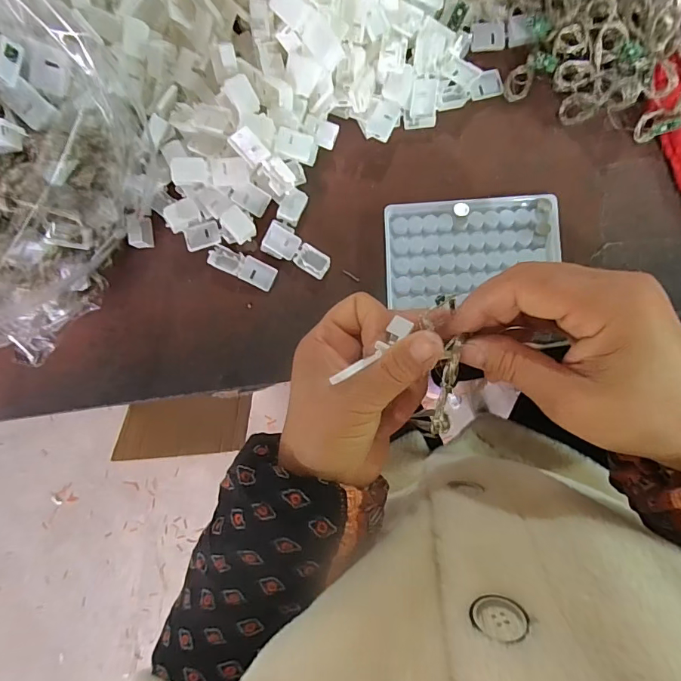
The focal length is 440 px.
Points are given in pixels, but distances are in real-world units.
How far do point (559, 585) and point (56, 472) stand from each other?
4.152 feet

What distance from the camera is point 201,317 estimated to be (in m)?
0.36

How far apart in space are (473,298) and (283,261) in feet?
0.61

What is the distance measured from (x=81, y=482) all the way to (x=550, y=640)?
4.005 feet

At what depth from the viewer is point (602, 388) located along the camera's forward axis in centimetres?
18.9

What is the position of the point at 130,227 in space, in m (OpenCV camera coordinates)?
(-0.171, -0.092, 0.360)

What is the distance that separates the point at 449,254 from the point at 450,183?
0.06 m

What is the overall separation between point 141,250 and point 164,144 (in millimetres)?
87

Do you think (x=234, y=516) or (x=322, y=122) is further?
(x=322, y=122)

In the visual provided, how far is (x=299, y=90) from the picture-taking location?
0.33m

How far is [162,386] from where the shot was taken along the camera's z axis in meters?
0.36

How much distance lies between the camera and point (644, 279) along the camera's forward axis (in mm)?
191

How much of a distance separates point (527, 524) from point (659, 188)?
0.28 meters

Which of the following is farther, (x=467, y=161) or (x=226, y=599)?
(x=467, y=161)

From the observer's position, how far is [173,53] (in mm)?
340

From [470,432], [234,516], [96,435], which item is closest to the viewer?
[234,516]

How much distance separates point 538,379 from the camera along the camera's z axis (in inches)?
8.09

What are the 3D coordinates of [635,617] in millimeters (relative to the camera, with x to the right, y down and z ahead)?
(115, 108, 172)

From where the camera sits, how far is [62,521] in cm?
111.6

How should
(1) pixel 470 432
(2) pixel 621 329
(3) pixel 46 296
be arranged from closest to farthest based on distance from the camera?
(2) pixel 621 329
(3) pixel 46 296
(1) pixel 470 432

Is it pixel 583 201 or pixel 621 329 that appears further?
pixel 583 201

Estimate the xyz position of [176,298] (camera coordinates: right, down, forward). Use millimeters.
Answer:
(-138, -35, 370)

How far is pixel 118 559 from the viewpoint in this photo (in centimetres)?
109.7
